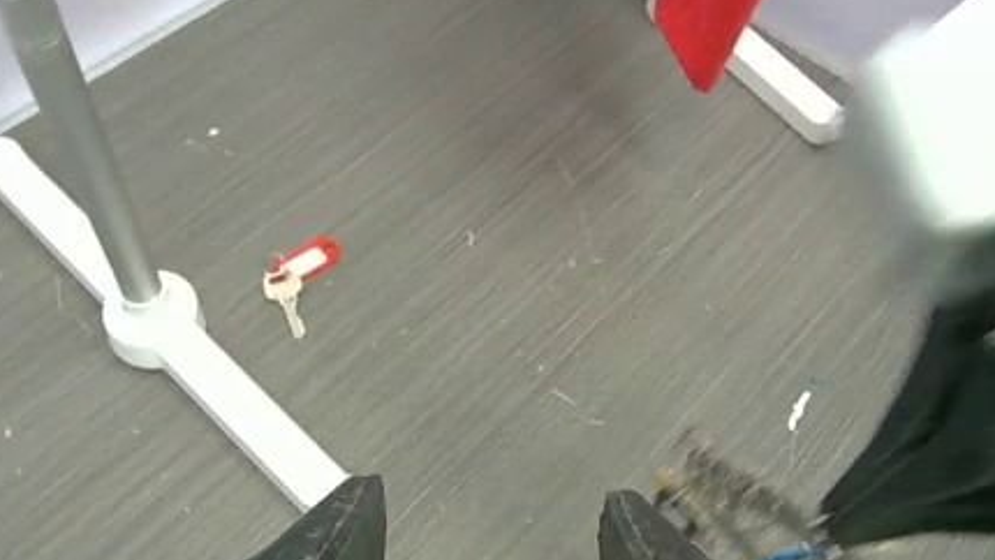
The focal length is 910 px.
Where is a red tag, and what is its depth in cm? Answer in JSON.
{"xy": [313, 255], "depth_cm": 61.0}
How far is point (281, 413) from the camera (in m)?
0.533
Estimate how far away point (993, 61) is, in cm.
14.0
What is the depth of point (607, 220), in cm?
64.1
